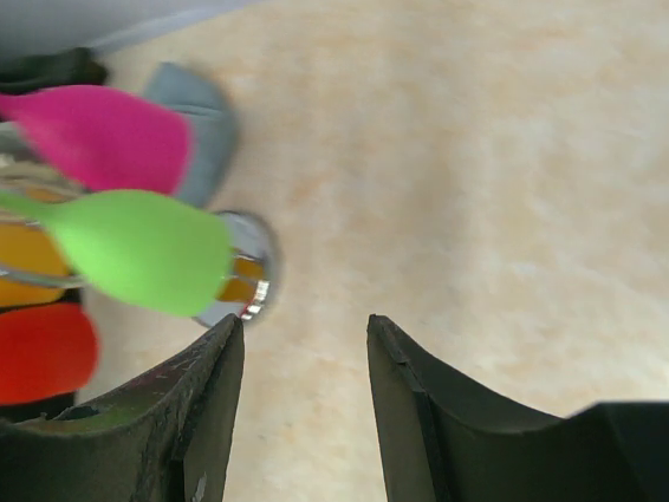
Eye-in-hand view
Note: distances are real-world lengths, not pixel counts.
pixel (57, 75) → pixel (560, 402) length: 0.745m
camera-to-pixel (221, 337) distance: 0.118m
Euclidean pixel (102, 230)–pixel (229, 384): 0.188m
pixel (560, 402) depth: 0.396m
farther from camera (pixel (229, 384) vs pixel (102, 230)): pixel (102, 230)
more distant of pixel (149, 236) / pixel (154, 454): pixel (149, 236)
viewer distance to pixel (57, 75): 0.646m
